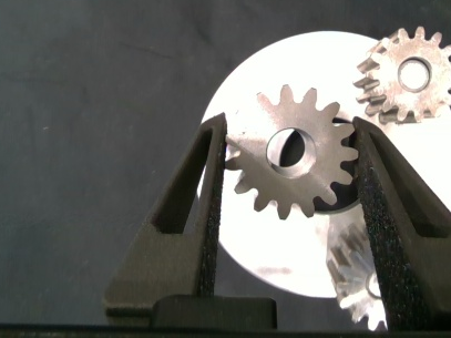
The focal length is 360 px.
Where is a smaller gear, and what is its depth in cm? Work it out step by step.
Location: (350, 260)
Endpoints: (342, 230), (363, 317)
Size in the image = √((363 - 342)² + (317 - 230)²) = 89 px
Actual size ≈ 3.9 cm
Depth = focal length · actual size / size in the image = 360 · 3.9 / 89 = 15.8 cm
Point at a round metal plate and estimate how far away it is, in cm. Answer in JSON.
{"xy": [274, 245], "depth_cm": 18.3}
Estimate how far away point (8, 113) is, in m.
0.193
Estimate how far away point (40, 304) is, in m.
0.194
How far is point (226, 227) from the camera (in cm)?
18.4
